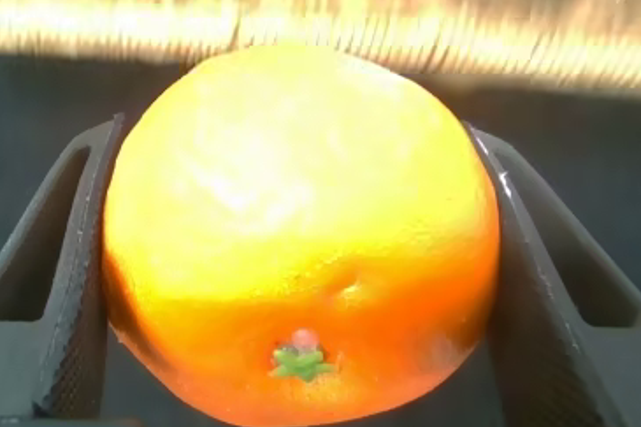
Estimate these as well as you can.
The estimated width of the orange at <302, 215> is 2.7 inches.
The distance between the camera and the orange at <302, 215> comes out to 3.4 inches.
